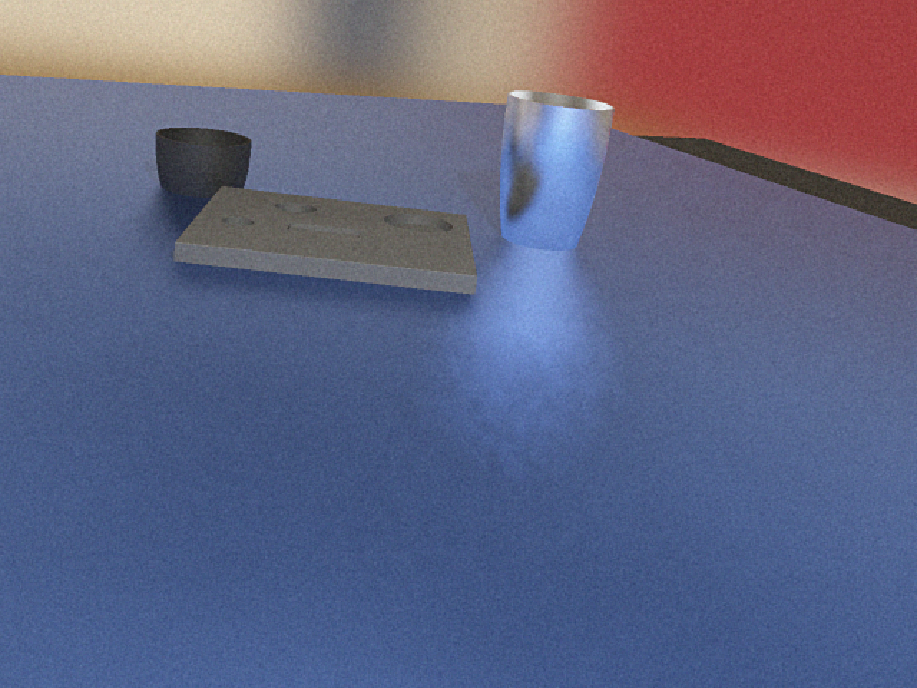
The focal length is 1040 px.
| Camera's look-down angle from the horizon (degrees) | 20° |
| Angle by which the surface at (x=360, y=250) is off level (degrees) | 0° |
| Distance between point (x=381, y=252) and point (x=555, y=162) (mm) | 162 millimetres |
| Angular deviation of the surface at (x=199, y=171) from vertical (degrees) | 6° |
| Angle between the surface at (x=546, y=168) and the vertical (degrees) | 4° |
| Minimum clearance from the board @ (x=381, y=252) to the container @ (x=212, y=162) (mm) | 9 millimetres |
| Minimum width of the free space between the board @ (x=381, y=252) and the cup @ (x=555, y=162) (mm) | 27 millimetres |
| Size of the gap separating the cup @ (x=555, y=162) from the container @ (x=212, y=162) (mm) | 199 millimetres |
